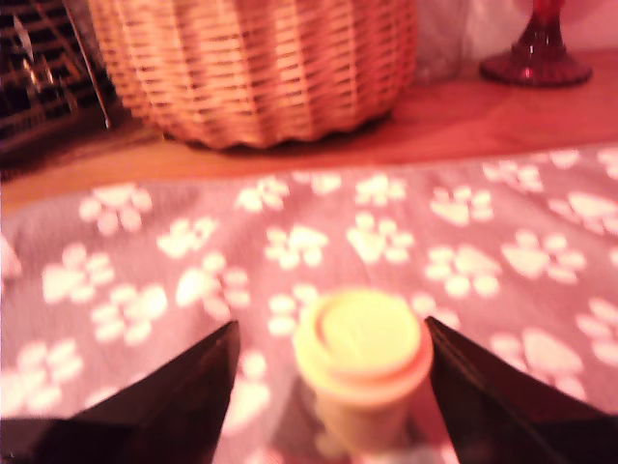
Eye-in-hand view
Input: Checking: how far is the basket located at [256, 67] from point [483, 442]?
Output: 8.5 in.
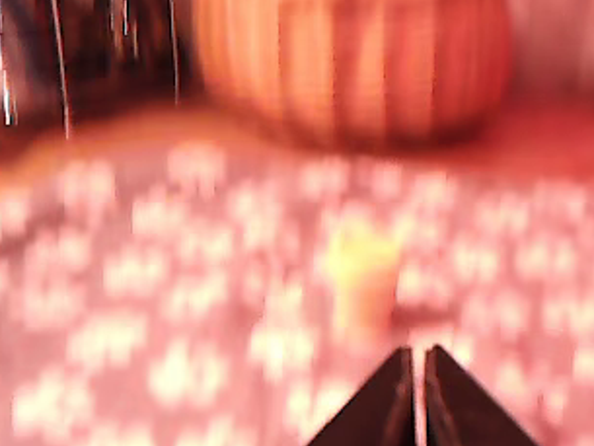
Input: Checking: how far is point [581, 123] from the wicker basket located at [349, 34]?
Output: 8.2 in.
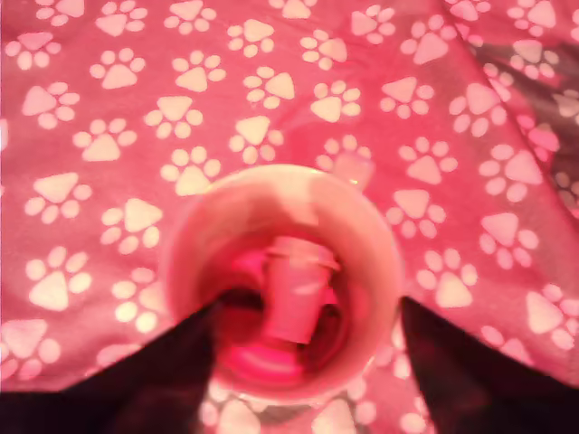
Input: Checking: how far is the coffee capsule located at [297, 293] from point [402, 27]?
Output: 8.0 in.
